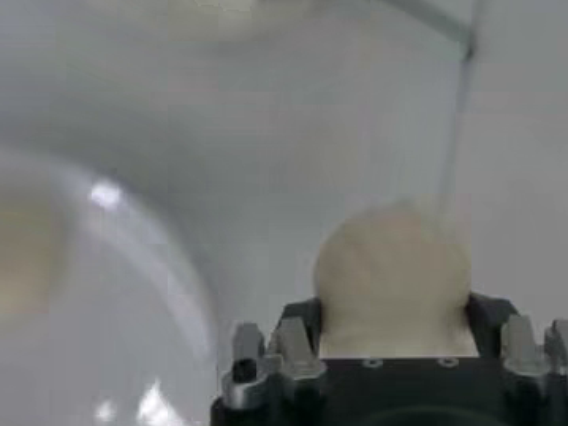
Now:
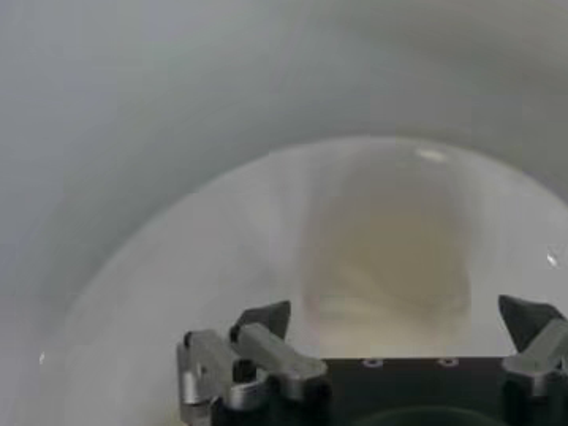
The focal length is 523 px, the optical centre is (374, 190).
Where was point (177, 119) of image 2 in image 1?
out of view
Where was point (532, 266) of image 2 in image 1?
[158, 220]
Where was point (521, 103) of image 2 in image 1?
[163, 100]
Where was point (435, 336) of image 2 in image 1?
[69, 267]
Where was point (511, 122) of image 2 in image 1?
[153, 113]
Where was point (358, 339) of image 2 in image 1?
out of view
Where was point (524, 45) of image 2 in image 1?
[170, 58]
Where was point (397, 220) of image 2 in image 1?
[41, 173]
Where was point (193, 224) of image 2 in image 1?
out of view
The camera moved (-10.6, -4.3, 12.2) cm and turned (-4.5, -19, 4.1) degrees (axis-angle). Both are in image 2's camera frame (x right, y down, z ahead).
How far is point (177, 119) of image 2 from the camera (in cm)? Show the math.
Same point in image 1: out of view, so can't triangulate
Estimated depth ≈ 23.7 cm
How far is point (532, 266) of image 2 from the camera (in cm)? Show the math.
Same point in image 1: (158, 220)
Lens distortion: small
Corrected for the turn = (158, 220) rotated by (4.5, 19, -4.1) degrees = (344, 186)
Shift in x = 344 - 532 = -188 px
Pixels from centre = 344 - 374 = -30 px
Depth = (focal length · move right - pixels from centre · move ahead) / shift = (523 · (-10.6) - (-30) · 12.2) / (-188) = (-5543.8 - (-366)) / (-188) = -5177.8 / (-188) = 27.5 cm
